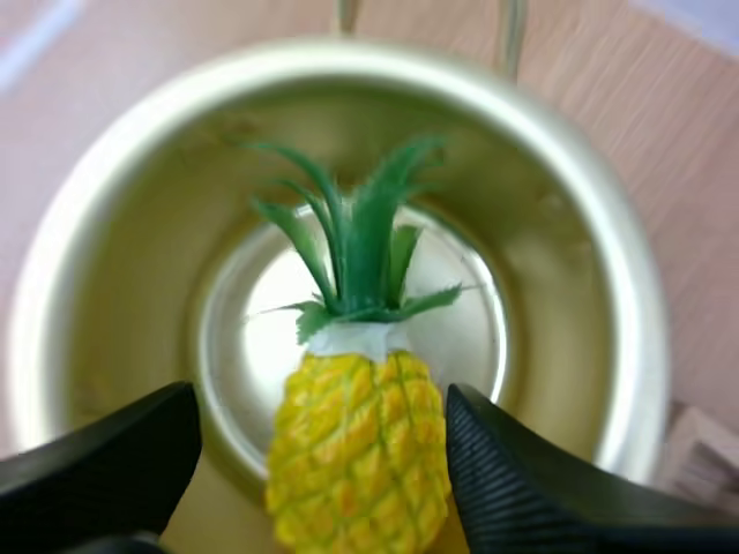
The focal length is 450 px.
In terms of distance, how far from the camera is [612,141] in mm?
167

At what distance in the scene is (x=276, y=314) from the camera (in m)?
0.16

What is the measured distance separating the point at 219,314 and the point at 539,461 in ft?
0.40

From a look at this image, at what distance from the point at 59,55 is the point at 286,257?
0.14 m

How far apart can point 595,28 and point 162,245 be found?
18.0 cm

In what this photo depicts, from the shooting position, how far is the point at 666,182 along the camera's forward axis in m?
0.16

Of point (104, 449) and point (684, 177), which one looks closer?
point (104, 449)

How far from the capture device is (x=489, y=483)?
8.4 cm

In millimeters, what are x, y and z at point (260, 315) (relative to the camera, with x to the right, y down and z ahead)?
(-41, 12, 162)

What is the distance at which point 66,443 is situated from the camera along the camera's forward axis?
0.08 meters

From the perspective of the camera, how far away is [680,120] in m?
0.17

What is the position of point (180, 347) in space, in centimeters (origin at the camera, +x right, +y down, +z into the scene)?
(-6.7, 2.3, 15.5)

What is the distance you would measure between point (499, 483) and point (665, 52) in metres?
0.18

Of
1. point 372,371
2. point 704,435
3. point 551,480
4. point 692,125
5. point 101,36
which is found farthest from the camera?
point 101,36

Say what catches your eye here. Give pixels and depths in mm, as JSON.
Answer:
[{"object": "yellow pineapple", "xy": [359, 463], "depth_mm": 109}, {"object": "pot", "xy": [105, 266], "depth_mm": 124}]

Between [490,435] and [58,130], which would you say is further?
[58,130]

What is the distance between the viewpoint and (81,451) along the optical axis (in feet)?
0.24

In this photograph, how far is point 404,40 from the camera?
0.587ft
